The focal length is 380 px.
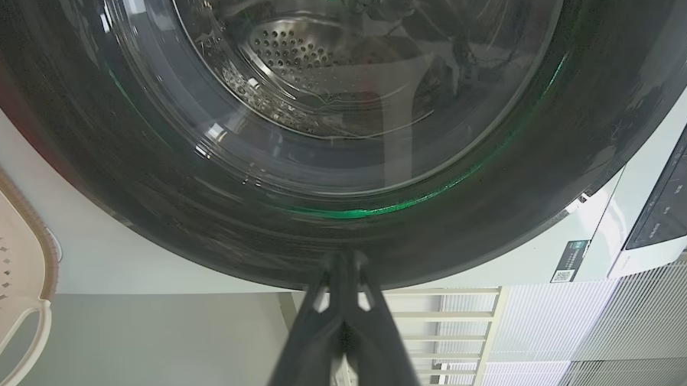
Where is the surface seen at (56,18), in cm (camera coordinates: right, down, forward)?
(-18.9, -11.5, 23.9)

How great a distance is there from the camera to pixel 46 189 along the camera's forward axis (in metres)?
0.357

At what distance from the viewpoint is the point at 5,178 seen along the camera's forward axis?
1.127ft

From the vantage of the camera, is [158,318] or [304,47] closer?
[304,47]

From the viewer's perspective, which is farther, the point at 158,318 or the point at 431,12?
the point at 158,318

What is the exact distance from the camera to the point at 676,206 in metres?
0.350

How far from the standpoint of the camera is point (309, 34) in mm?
301

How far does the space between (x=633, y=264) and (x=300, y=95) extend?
39.0 cm

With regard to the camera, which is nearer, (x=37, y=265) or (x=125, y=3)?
(x=125, y=3)

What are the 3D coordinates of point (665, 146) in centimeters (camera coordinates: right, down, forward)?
(26.8, -3.9, 30.6)

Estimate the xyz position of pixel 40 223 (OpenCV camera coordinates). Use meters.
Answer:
(-0.311, 0.031, 0.374)

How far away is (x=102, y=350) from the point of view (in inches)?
25.09

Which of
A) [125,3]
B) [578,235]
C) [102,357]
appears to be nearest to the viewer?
[125,3]

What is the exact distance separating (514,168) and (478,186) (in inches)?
1.20

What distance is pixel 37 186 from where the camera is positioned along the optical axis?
35.5cm

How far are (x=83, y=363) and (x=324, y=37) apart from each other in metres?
0.642

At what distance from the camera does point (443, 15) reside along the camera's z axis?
0.283m

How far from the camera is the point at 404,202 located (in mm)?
325

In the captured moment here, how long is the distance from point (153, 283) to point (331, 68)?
1.072 ft

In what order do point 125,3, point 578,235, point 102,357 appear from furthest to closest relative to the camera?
point 102,357 → point 578,235 → point 125,3

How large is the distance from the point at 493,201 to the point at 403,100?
11.1 cm

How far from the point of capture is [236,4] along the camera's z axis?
0.958 feet

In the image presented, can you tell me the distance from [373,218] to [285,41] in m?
0.165
